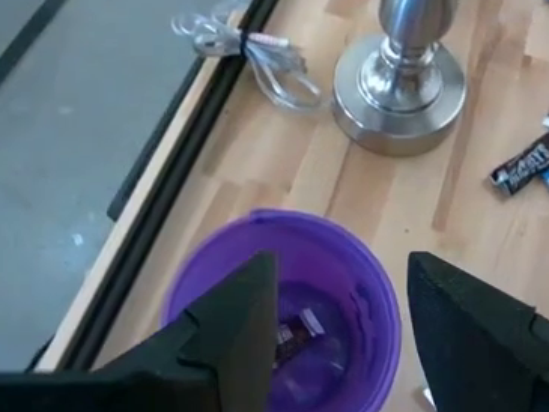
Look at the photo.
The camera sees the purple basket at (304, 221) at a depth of 32.5 centimetres.
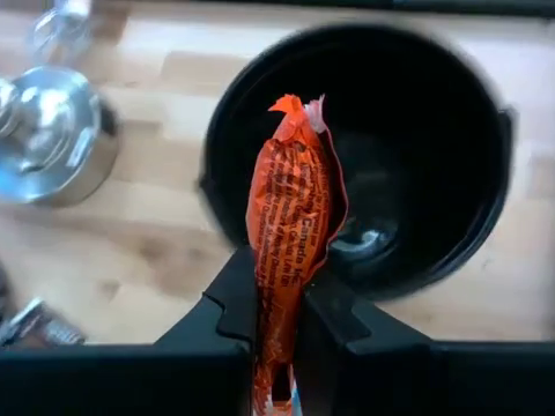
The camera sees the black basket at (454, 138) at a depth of 22.7 centimetres.
